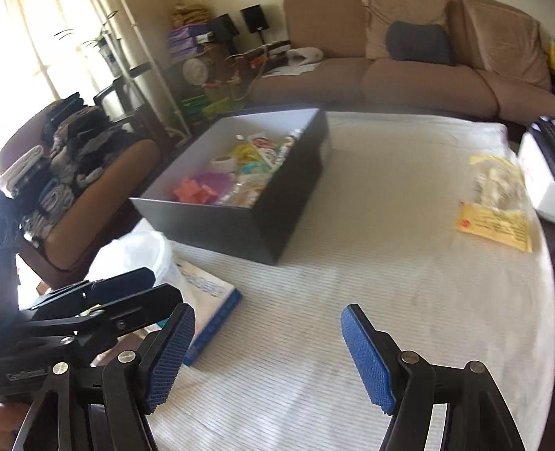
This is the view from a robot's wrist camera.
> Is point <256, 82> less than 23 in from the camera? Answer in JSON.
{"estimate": false}
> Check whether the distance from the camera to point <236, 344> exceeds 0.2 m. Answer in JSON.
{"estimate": true}
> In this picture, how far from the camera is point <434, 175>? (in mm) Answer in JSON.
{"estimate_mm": 413}
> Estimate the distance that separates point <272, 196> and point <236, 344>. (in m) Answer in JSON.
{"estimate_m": 0.200}
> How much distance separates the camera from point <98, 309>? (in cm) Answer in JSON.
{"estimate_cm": 9.6}
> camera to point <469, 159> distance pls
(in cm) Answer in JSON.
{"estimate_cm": 41.5}
